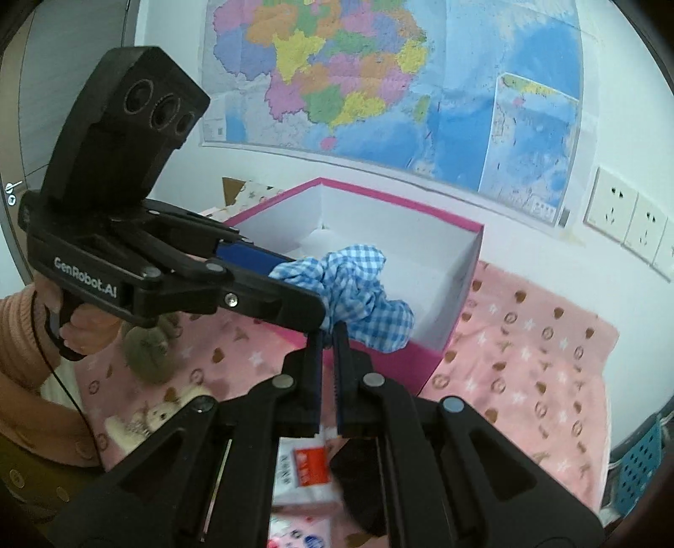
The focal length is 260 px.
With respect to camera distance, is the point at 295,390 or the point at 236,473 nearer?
the point at 236,473

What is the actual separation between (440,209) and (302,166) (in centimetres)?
27.1

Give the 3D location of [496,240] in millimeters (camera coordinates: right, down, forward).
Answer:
(233, -36, 304)

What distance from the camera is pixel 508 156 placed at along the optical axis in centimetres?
25.8

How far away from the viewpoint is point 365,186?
41.1cm

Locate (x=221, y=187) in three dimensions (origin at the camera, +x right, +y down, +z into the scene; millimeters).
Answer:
(-294, -218, 654)

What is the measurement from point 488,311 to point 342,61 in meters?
0.449

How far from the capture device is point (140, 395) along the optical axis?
18.1 cm

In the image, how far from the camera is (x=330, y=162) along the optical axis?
43.1 centimetres

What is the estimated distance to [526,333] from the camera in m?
0.278

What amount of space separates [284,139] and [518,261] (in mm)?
463

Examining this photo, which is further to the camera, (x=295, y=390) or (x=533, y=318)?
(x=533, y=318)

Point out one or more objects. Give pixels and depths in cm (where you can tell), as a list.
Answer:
- crumpled blue-and-white checked fabric scrunchie [358, 295]
- pink patterned blanket [535, 337]: 26.8 cm
- magenta cardboard box [458, 290]

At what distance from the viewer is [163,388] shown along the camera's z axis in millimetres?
198

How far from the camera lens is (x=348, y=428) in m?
0.064

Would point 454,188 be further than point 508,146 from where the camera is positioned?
Yes

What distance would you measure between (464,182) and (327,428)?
33.8cm

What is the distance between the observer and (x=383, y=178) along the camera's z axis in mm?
386
